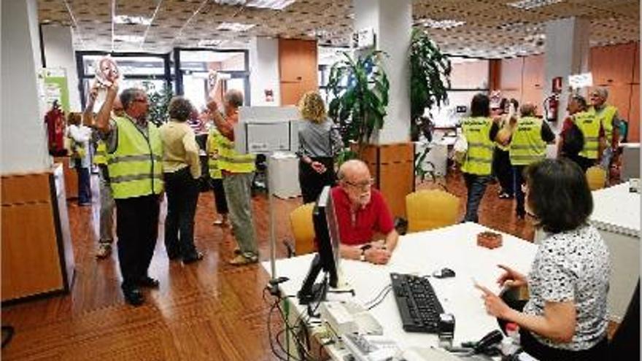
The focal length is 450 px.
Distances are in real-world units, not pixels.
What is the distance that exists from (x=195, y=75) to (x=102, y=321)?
7.88 meters

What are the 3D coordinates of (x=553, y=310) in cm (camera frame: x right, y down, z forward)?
(71, 40, 139)

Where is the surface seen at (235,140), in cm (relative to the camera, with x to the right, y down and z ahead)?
(-51, -24, 269)

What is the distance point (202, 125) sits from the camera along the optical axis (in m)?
7.97

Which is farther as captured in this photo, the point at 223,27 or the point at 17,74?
the point at 223,27

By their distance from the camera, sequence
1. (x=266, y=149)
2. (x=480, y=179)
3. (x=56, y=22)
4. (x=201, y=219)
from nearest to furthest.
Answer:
(x=266, y=149), (x=480, y=179), (x=201, y=219), (x=56, y=22)

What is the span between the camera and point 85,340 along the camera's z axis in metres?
2.85

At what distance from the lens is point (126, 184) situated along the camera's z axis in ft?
10.4

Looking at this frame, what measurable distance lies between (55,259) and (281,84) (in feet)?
20.5

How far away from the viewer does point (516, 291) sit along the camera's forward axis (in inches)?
76.9

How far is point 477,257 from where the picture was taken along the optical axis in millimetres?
2182

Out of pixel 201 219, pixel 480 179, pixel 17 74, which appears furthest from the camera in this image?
pixel 201 219

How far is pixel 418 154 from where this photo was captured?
5.76m

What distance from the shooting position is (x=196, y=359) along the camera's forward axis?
2.62 metres

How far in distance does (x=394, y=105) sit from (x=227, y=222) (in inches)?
97.1

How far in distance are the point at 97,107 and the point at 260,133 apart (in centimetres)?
147

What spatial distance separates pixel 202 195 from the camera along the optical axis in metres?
7.46

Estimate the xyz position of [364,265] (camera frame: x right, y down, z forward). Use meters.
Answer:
(0.20, 0.40, 2.11)

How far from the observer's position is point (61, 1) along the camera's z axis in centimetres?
576

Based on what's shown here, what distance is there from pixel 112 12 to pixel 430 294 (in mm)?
6364

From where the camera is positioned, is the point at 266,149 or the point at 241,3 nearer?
the point at 266,149

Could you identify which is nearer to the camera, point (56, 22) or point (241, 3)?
point (241, 3)

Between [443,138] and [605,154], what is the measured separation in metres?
3.66
